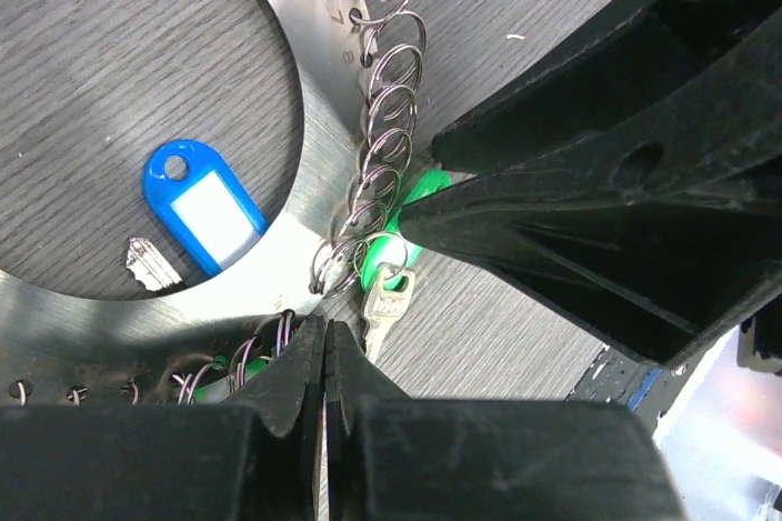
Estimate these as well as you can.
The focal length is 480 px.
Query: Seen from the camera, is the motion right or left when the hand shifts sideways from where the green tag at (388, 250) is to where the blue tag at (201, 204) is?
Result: left
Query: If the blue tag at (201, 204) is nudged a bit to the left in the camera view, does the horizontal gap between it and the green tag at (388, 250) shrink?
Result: no
